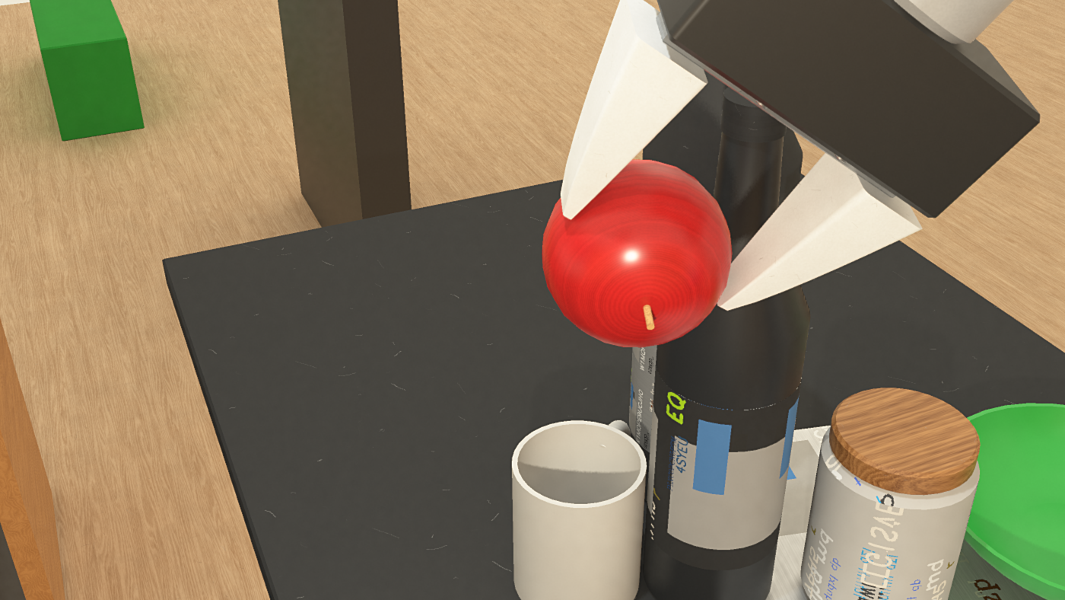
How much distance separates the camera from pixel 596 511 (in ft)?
1.996

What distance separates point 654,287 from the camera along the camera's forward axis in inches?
15.11

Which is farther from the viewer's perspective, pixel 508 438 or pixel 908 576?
pixel 508 438

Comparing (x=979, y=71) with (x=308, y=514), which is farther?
(x=308, y=514)

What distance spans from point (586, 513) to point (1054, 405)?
0.346 m

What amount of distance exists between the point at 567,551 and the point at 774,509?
0.114m

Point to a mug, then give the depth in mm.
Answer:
(578, 534), 616 mm

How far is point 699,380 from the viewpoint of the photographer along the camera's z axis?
0.570 m

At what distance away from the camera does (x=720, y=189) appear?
543 mm

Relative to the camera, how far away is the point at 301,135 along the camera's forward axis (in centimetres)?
285.2

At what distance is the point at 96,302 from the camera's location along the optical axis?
2581mm

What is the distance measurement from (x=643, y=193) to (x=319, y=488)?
1.435ft

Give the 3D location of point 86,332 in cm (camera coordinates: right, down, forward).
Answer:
(-96.1, 7.0, 247.8)

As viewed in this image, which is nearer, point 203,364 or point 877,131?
point 877,131

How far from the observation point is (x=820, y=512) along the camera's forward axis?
62.9cm

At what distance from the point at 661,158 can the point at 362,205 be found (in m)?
1.843

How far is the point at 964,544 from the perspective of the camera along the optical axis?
703mm

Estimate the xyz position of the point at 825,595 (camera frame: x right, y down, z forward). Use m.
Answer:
(0.164, 0.165, 0.642)
